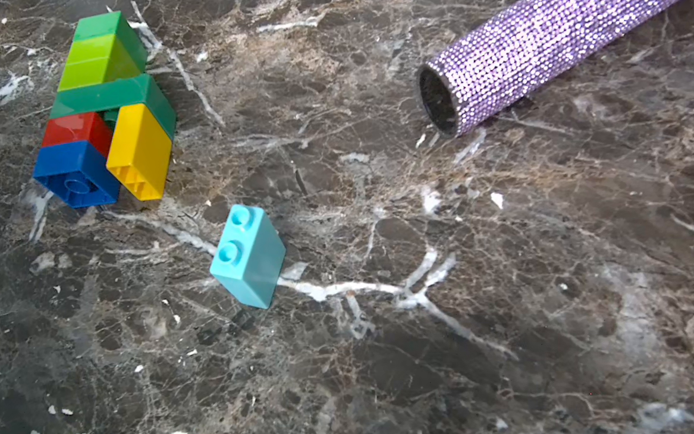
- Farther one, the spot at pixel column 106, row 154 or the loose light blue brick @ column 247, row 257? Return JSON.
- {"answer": "spot at pixel column 106, row 154"}
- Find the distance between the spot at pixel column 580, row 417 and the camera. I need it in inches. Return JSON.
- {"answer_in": 6.2}
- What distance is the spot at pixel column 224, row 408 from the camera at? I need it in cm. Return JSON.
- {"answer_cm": 17.2}
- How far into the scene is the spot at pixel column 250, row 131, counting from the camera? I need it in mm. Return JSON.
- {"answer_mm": 247}
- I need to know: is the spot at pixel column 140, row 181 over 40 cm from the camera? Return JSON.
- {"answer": false}
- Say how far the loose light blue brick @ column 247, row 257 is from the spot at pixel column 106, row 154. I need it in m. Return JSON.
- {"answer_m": 0.130}
